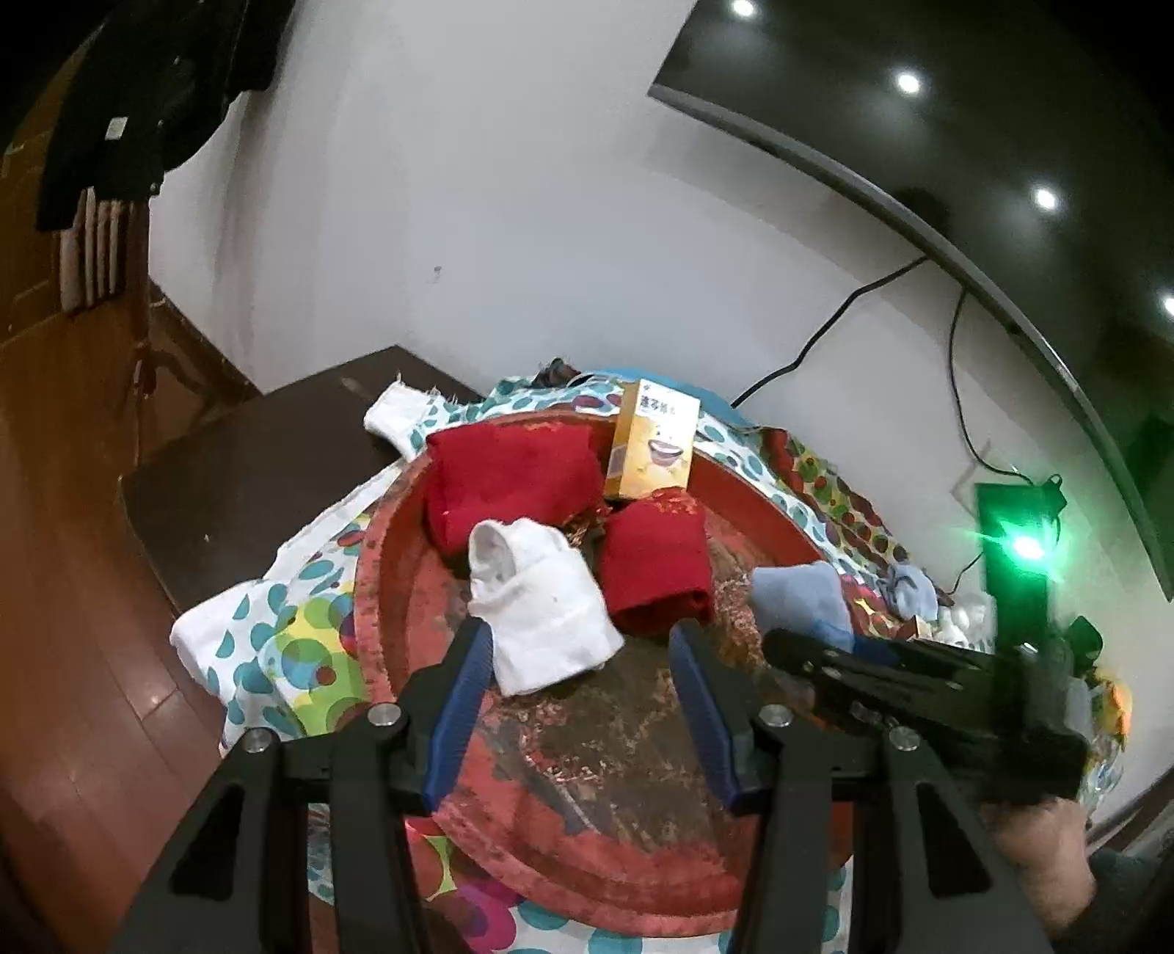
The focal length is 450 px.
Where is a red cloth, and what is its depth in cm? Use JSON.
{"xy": [654, 555], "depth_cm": 23.5}
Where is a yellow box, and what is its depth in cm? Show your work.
Position in the image: (650, 459)
Opposite edges: (614, 436), (691, 449)
Apparent size = √((691 - 614)² + (449 - 436)²) = 78 px
Actual size ≈ 5.6 cm
Distance from the camera = focal length · actual size / apparent size = 450 · 5.6 / 78 = 32.3 cm
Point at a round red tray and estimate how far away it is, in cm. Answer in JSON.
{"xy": [580, 800], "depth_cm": 16.2}
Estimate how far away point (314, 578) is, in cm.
21.3
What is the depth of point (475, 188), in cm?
47.6
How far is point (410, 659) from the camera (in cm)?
18.1
